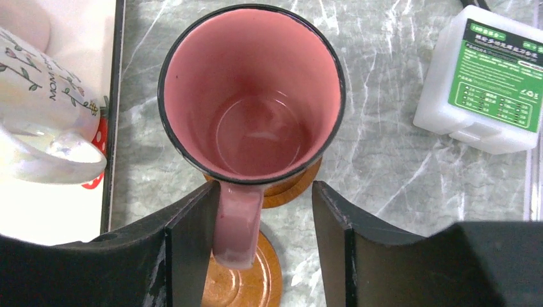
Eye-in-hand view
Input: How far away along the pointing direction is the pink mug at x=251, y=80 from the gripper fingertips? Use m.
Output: Close to 0.059 m.
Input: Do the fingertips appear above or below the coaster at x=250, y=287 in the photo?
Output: In the photo, the fingertips are above the coaster at x=250, y=287.
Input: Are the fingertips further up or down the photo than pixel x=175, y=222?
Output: The fingertips are further up in the photo.
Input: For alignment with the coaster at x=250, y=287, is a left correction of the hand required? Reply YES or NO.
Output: YES
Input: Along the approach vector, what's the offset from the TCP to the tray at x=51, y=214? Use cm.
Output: Around 2.6 cm forward.
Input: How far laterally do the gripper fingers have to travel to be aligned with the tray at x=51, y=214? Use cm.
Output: For the tray at x=51, y=214: 18.3 cm left.
